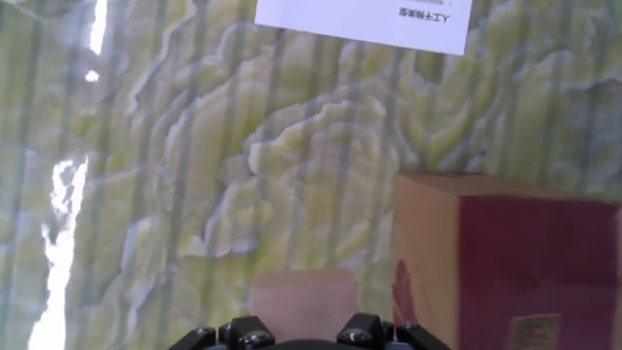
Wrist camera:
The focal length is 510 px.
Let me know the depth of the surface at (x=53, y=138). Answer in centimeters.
50.6 cm.

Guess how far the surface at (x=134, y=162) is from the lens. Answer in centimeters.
50.6 cm.

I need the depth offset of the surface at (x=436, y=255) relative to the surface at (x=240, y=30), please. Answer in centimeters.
-17.5 cm.

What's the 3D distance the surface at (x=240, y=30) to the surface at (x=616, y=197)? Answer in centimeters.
40.6 cm.

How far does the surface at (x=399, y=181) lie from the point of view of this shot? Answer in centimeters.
47.1 cm.

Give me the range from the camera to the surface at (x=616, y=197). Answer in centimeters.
50.6 cm.

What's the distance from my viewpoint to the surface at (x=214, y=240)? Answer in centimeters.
50.7 cm.

